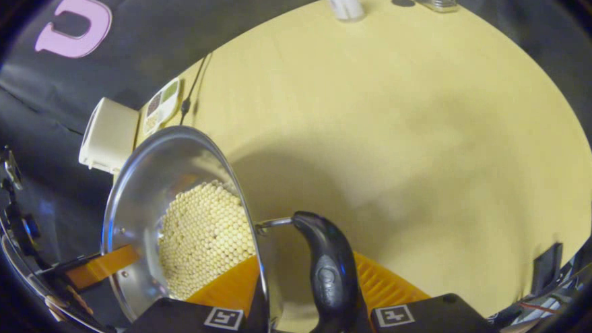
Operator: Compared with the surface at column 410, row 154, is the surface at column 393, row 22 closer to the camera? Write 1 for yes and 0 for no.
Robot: 0
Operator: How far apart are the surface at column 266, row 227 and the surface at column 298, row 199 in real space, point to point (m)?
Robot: 0.162
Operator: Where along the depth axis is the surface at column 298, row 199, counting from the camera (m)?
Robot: 0.285
